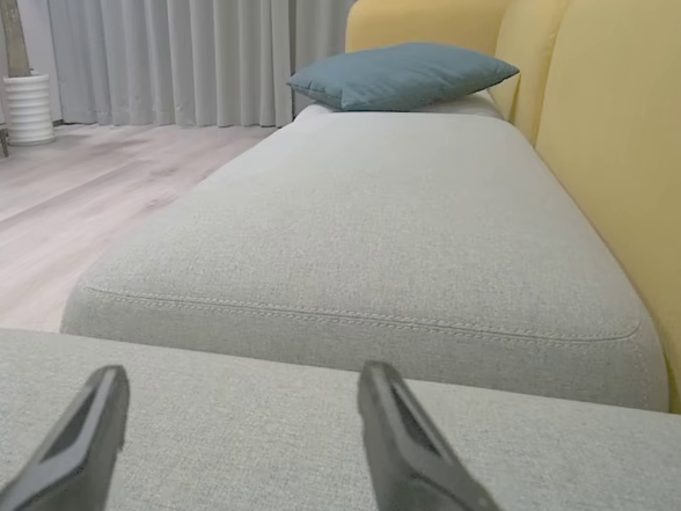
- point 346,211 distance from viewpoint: 64.7 cm
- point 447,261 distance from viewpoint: 54.7 cm
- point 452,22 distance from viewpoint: 264.3 cm
